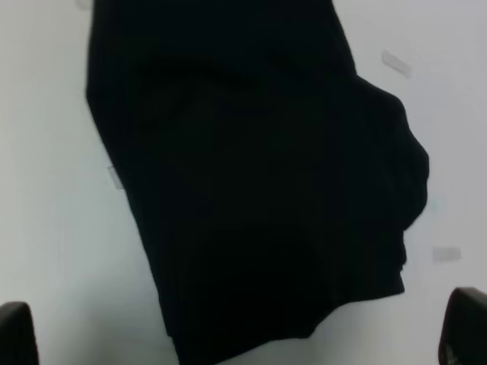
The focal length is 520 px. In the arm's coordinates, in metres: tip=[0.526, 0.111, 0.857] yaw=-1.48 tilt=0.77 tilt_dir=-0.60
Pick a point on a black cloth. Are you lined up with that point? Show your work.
Black cloth: pixel (273, 172)
Going straight down, the gripper lands at: (70, 315)
Offset right in the picture ≈ 0.102 m
Offset up in the picture ≈ 0.074 m
Picture right, in the arm's axes = (cos(yaw), sin(yaw)) = (cos(-1.48), sin(-1.48)) = (0.091, -0.996)
Picture up, in the arm's axes = (-sin(yaw), cos(yaw)) = (0.996, 0.091)
Move = offset right × picture right + offset up × picture up = 0.102 × (0.091, -0.996) + 0.074 × (0.996, 0.091) = (0.083, -0.095) m
New position = tip + move = (0.526, 0.111) + (0.083, -0.095) = (0.609, 0.016) m
Distance to move = √(0.083² + (-0.095)²) = 0.126 m
Lined up (within 0.02 m)? 0.126 ≥ 0.02, so no
